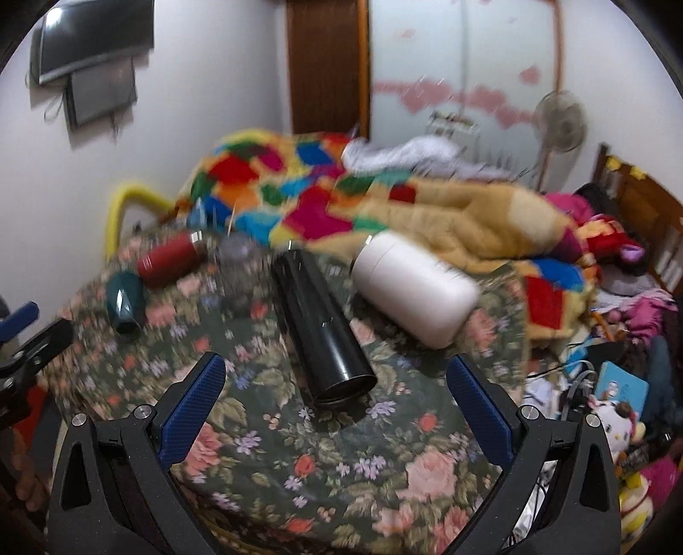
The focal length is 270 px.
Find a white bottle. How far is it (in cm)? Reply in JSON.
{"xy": [418, 290], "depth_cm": 24.9}
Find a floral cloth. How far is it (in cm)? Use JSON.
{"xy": [392, 473], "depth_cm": 19.0}
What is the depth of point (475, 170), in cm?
63.9
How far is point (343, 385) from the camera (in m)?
0.212
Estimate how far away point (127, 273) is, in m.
0.320
